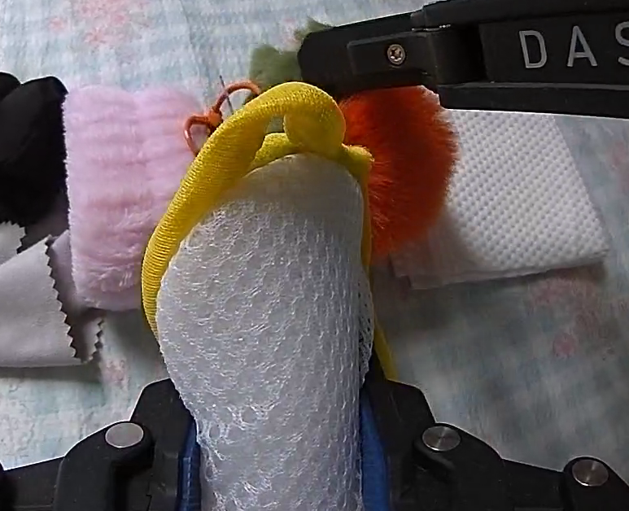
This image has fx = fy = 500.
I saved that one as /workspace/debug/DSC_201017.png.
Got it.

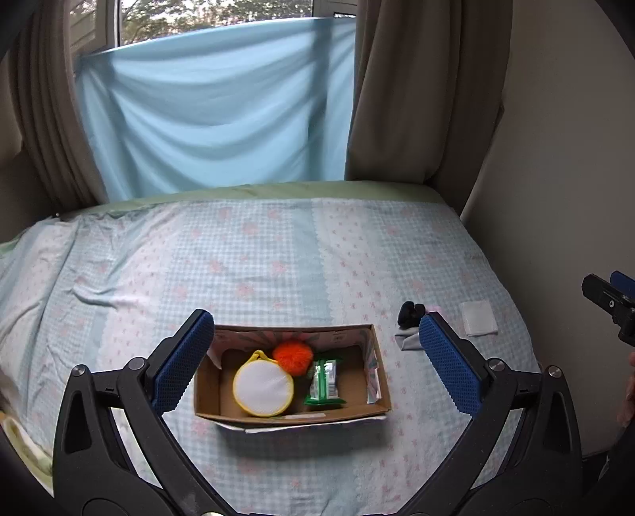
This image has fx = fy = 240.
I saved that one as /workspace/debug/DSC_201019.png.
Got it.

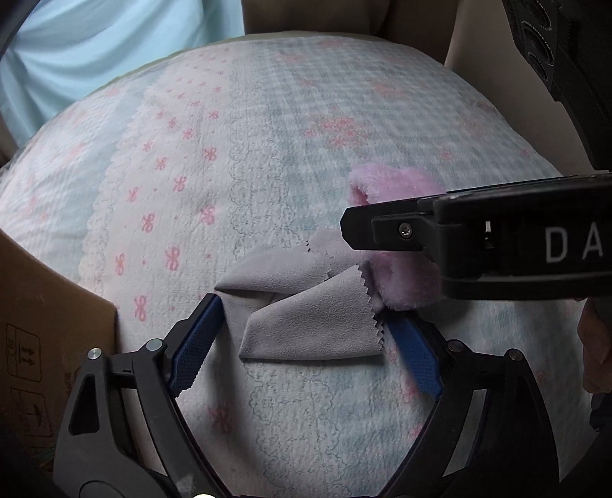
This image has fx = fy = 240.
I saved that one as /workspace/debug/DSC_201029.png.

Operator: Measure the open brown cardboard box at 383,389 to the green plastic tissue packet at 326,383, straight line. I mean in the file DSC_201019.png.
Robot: Roughly 10.7 cm in a straight line.
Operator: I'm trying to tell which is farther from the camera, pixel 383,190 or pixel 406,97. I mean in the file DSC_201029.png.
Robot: My answer is pixel 406,97.
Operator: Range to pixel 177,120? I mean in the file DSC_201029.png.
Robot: Pixel 177,120 sits about 20.0 cm away.
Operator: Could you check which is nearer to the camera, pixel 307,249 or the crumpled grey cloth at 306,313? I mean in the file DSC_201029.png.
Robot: The closer one is the crumpled grey cloth at 306,313.
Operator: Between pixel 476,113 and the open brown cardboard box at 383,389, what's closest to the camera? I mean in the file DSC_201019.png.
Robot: It's the open brown cardboard box at 383,389.
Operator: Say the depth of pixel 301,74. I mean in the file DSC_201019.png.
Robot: About 78.4 cm from the camera.
